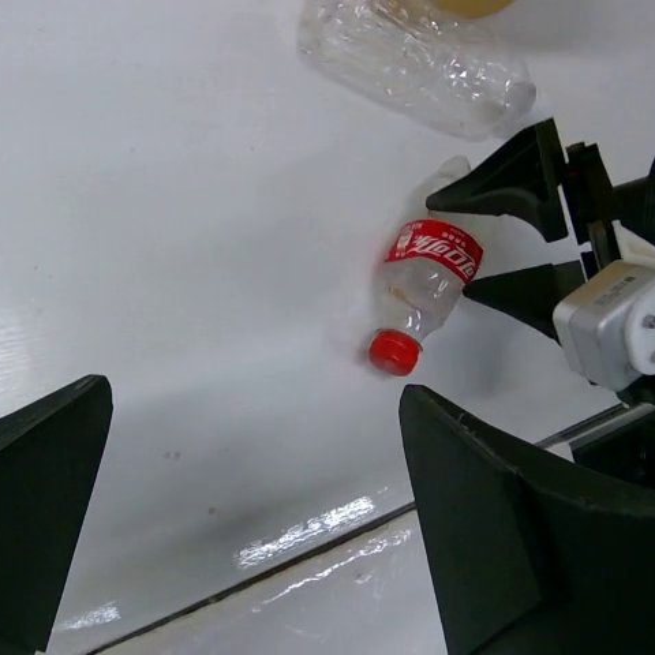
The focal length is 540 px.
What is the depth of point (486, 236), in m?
0.432
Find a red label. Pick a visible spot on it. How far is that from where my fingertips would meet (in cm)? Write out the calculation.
Where the fingertips would meet: at (252, 392), depth ~ 14.9 cm
Red label: at (440, 242), depth ~ 33.6 cm
Ahead = object depth - fingertip depth = 33.6 - 14.9 = 18.7 cm
Right of the fingertips ~ 11.0 cm
Down from the fingertips ~ -7.3 cm
Straight-line distance = sqrt(ahead**2 + right**2 + down**2) = sqrt(18.7**2 + 11.0**2 + (-7.3)**2) = 22.9 cm
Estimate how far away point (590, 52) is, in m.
0.528
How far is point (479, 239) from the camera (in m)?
0.429
